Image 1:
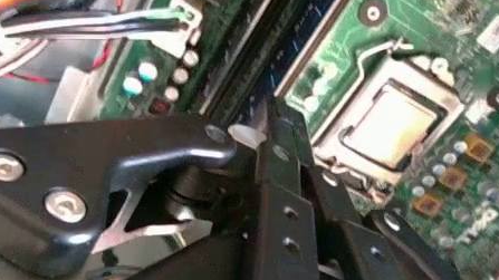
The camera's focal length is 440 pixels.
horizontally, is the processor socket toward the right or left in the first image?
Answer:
Right
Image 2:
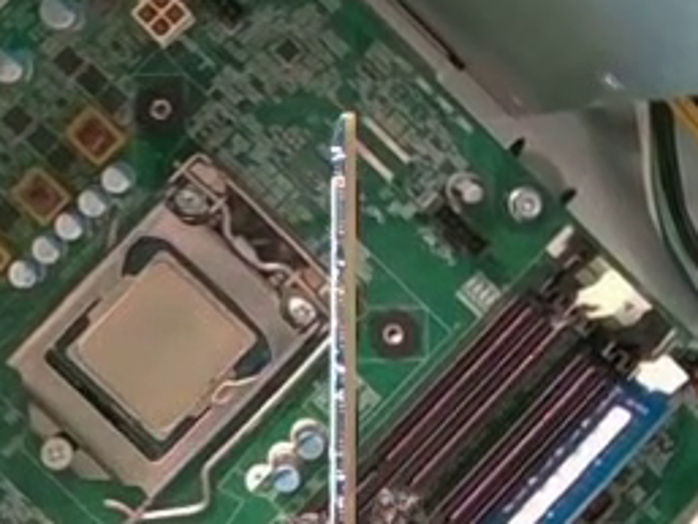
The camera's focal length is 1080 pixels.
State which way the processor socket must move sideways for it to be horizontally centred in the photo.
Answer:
Right
